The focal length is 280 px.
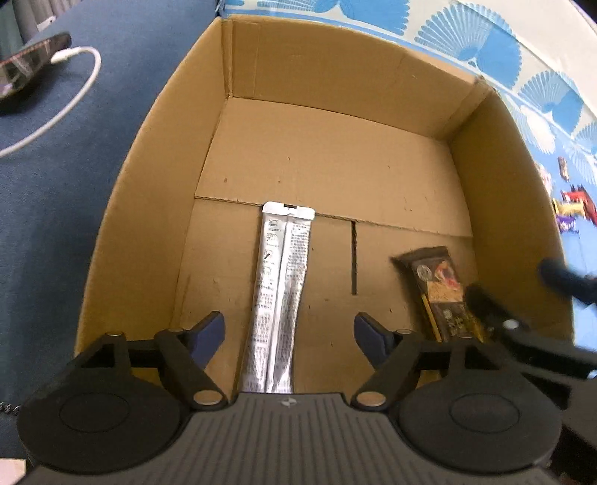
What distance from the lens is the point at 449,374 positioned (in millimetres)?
66

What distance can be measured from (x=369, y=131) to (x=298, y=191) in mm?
117

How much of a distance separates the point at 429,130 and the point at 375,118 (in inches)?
2.69

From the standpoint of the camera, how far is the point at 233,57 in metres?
0.211

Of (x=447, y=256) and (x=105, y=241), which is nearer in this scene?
(x=105, y=241)

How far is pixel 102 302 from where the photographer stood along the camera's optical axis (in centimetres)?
9.6

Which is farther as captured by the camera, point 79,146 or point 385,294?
point 385,294

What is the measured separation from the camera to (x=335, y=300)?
8.11 inches

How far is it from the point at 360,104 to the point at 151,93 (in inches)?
8.38

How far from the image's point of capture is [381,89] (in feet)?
0.770

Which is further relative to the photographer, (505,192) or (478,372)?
(505,192)

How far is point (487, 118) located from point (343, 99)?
0.159 meters

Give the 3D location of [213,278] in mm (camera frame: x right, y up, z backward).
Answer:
(-57, -21, -196)

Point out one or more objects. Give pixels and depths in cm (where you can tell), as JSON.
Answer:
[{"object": "long silver stick packet", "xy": [278, 295], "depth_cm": 18.7}, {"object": "open cardboard box", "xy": [336, 71], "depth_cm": 22.3}, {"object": "white cable", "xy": [97, 65]}, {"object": "phone", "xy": [30, 65]}]

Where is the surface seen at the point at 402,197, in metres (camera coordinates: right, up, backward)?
(0.104, 0.049, -0.246)

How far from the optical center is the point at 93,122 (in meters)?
0.145

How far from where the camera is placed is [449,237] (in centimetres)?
23.7

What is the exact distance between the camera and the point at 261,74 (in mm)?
231
